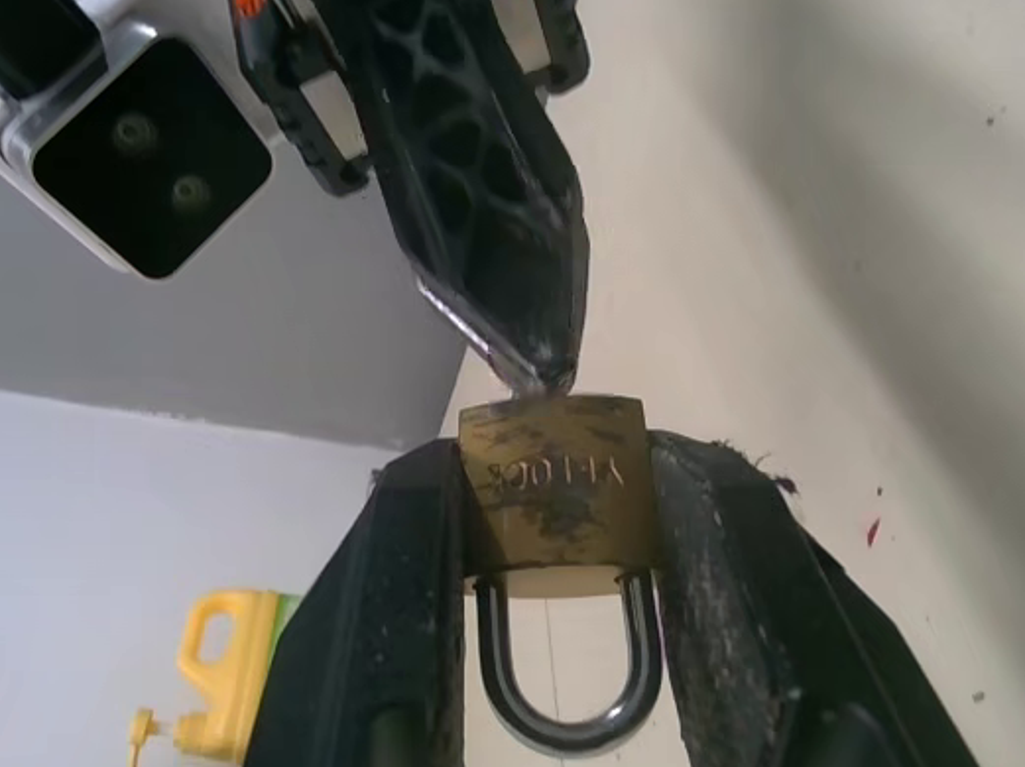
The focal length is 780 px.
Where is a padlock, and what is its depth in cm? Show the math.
Location: (563, 522)
Edge pixels: (555, 398), (571, 754)
Size in the image = √((571 - 555)² + (754 - 398)²) = 356 px
True size ≈ 4.2 cm
Depth = focal length × true size / size in the image = 780 × 4.2 / 356 = 9.2 cm
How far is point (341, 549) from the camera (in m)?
0.079
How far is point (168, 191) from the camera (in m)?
0.162
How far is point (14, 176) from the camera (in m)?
0.148
